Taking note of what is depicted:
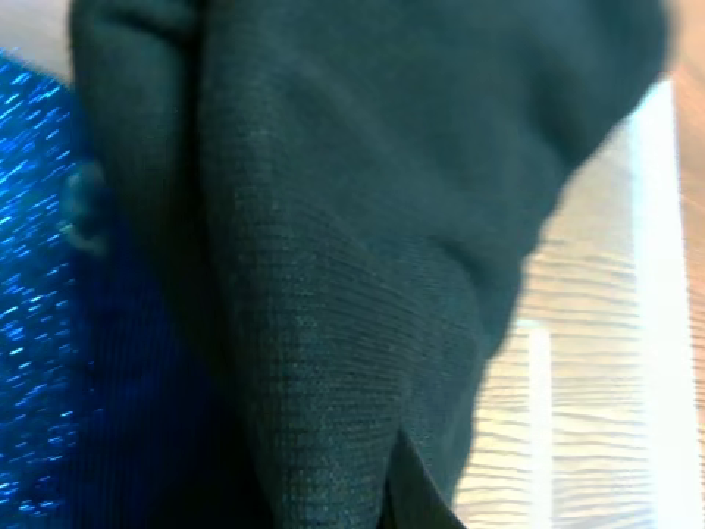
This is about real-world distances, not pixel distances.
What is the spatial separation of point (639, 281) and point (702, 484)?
0.196m

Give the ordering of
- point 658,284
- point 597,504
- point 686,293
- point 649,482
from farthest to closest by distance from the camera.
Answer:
point 686,293 > point 658,284 > point 649,482 > point 597,504

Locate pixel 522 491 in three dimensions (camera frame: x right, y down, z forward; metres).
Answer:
(0.105, 0.141, 0.299)

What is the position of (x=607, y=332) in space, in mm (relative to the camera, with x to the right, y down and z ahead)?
(199, 53, 381)

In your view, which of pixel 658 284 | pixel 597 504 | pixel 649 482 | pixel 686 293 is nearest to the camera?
pixel 597 504

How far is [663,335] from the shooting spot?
0.436 meters

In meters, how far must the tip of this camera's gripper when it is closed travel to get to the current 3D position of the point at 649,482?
0.406

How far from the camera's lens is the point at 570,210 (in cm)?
37.4

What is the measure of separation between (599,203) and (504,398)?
0.201 m

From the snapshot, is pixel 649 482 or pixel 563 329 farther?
pixel 649 482

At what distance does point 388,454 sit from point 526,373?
269 mm

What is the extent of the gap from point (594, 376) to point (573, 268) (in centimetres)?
8.2

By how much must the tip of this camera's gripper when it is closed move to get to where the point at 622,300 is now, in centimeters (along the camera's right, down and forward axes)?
(22.7, -0.4, 30.6)

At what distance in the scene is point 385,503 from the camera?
6.2 cm

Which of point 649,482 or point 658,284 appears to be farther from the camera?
point 658,284

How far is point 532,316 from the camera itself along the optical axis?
0.327 metres

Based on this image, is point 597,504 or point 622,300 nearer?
point 597,504

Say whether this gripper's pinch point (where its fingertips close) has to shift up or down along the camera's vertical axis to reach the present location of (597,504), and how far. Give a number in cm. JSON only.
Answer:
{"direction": "down", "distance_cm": 13.6}

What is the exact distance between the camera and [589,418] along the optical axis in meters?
0.352

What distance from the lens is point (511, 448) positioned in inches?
11.72

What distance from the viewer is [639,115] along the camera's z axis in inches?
18.53

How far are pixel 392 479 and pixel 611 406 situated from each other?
14.50 inches

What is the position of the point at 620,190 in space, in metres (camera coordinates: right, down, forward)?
(0.234, -0.065, 0.425)

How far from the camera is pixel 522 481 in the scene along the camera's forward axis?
300 millimetres

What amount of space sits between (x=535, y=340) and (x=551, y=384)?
0.110 ft

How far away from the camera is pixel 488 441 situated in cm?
28.7
